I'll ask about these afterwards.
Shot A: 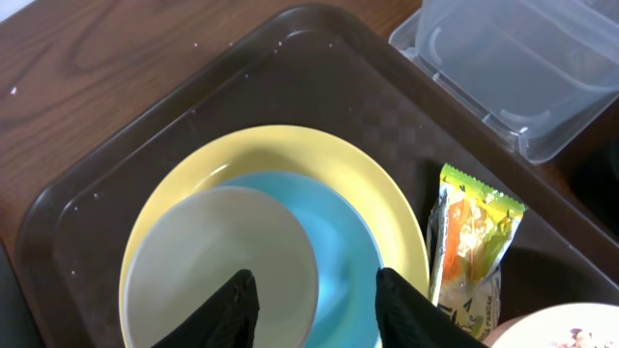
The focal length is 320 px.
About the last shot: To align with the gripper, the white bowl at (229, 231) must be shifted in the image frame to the right.
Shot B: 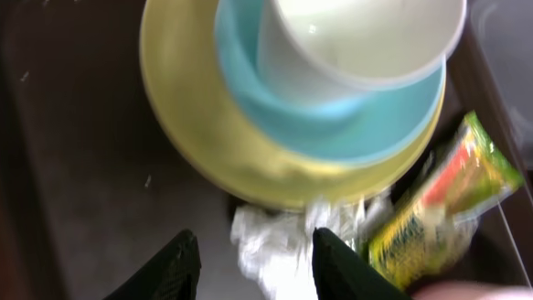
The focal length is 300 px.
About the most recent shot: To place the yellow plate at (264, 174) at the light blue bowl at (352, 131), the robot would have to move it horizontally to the right in the image.
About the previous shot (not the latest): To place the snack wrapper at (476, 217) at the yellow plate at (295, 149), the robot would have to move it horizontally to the left in the image.
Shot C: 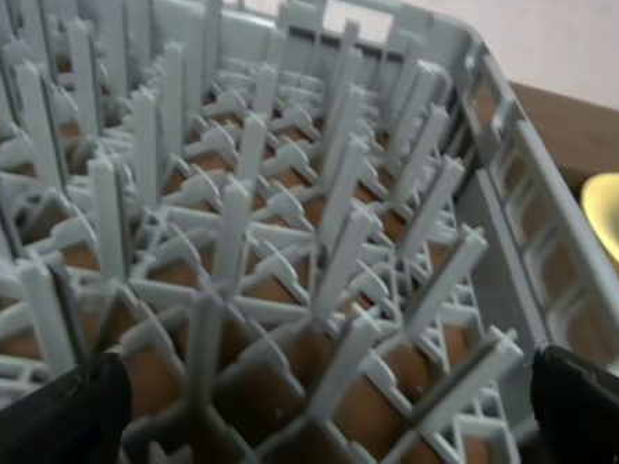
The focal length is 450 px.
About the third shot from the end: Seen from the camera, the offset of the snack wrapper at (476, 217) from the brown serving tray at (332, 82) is 83 millimeters to the right, 95 millimeters down and 53 millimeters back.
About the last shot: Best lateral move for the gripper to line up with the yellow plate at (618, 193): right.
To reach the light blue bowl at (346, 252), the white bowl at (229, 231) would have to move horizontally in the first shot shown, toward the right.
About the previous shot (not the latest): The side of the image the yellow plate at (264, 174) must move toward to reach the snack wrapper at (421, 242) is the right.
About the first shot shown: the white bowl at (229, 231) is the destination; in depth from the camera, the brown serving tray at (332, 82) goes closer
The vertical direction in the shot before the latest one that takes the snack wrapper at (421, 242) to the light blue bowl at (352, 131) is up.
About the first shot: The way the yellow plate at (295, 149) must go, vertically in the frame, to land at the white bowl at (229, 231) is down.
